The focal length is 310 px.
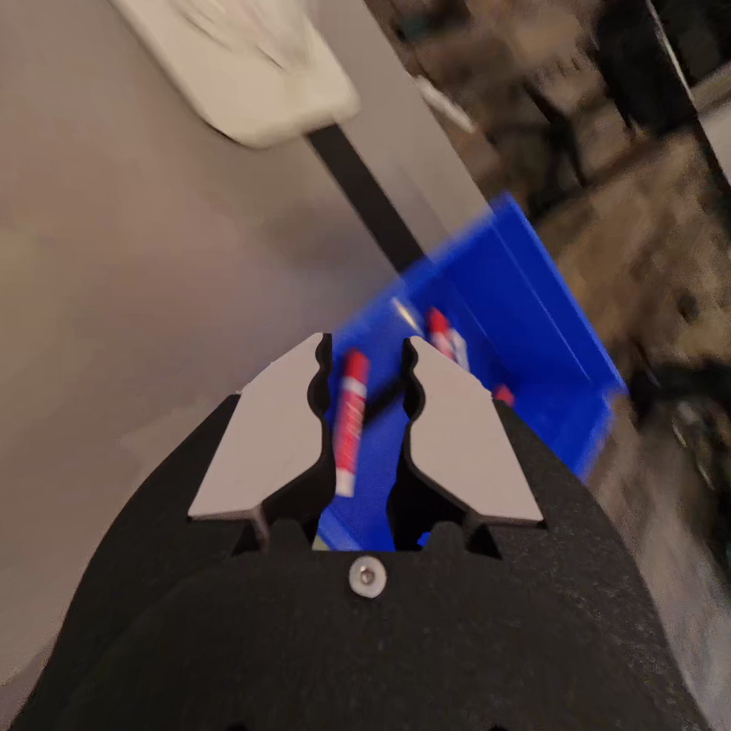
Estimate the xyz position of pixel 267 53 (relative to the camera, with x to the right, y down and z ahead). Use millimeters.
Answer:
(-92, -294, 289)

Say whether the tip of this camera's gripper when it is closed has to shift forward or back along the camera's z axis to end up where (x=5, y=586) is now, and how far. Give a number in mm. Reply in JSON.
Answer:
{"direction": "forward", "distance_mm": 39}

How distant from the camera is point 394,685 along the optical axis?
3.9cm

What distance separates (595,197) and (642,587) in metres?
2.593

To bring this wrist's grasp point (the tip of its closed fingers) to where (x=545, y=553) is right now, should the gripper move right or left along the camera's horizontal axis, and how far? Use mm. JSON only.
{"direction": "right", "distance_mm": 32}

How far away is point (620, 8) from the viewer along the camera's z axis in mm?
1089

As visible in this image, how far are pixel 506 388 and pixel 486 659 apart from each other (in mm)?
344

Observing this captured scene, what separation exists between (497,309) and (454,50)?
1.936 metres

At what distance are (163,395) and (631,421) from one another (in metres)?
2.292

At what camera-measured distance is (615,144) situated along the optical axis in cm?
213.7

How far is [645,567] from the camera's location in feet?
5.348

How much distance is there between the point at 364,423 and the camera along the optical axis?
0.950 ft

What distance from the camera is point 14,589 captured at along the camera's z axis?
0.183m

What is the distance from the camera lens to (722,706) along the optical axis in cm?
176.6

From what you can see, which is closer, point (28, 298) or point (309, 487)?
point (309, 487)

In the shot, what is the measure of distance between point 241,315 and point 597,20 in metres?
1.799

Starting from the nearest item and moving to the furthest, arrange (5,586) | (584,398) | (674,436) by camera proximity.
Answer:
(5,586)
(584,398)
(674,436)

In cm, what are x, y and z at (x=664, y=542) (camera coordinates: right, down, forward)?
(169.8, 100.4, 174.1)

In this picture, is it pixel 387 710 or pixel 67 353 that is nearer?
pixel 387 710

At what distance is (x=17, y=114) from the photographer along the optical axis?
211 mm

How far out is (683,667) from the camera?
5.426 feet

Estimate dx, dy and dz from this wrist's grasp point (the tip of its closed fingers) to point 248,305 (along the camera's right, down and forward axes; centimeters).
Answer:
(-10.0, -4.0, 11.8)

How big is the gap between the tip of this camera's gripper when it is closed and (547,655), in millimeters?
115

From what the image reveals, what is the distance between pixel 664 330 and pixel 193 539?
9.553ft

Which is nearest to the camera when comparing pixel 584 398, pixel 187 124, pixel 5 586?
pixel 5 586

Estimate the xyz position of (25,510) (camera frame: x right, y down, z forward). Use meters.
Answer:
(-0.210, 0.090, 0.189)

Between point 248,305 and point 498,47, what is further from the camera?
point 498,47
